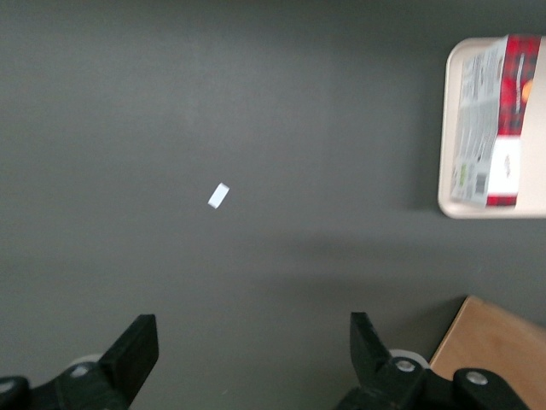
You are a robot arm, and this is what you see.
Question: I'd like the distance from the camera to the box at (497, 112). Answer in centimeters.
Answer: 42 cm.

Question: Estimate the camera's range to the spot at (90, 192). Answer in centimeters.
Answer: 53 cm.

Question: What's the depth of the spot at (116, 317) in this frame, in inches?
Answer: 22 in.

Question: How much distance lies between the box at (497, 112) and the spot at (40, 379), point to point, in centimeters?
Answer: 83 cm.

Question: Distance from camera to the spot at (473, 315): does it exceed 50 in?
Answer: Nope.

